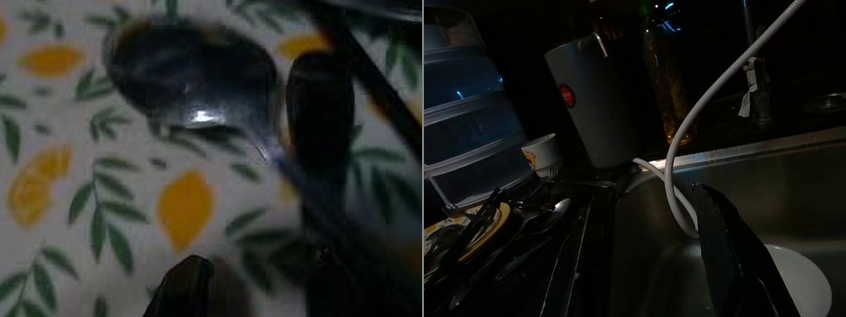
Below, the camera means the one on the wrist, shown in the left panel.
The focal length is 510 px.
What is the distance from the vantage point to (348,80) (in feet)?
0.447

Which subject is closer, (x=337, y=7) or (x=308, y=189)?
(x=308, y=189)

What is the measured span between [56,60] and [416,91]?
106 mm

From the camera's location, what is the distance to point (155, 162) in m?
0.137

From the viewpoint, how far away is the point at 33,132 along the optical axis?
146 millimetres

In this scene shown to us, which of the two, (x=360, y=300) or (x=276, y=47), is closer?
(x=360, y=300)

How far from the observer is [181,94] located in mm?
139

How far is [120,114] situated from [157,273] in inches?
1.98

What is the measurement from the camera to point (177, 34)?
0.151m

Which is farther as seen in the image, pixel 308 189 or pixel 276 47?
pixel 276 47

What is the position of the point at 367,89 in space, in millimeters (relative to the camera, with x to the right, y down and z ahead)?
(44, -19, 142)

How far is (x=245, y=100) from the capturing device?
131mm

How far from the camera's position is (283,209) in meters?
0.119

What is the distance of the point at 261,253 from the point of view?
0.117m

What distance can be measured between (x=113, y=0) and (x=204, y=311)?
0.383ft

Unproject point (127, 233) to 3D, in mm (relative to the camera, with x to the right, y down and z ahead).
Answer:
(-21, 19, 127)

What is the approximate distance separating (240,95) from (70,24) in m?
0.069

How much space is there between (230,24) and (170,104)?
39mm

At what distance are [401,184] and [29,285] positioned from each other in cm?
9.4

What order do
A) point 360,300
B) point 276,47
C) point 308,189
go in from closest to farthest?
point 360,300 → point 308,189 → point 276,47

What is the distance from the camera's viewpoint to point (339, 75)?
0.444ft

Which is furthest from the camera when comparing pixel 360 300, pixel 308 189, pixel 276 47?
pixel 276 47

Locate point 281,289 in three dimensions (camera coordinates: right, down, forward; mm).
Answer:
(16, 30, 113)
